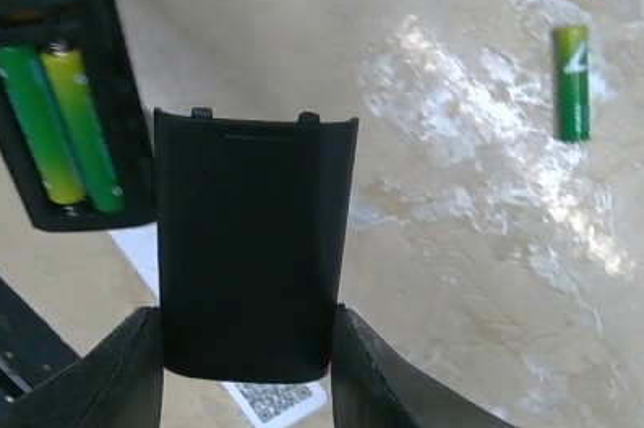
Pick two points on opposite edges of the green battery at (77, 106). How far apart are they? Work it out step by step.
Actual size ≈ 4.4 cm
Opposite edges: (56, 44), (114, 211)
Size in the image = √((114 − 56)² + (211 − 44)²) = 177 px
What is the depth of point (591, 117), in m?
0.247
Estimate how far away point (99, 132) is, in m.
0.150
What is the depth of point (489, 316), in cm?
26.9
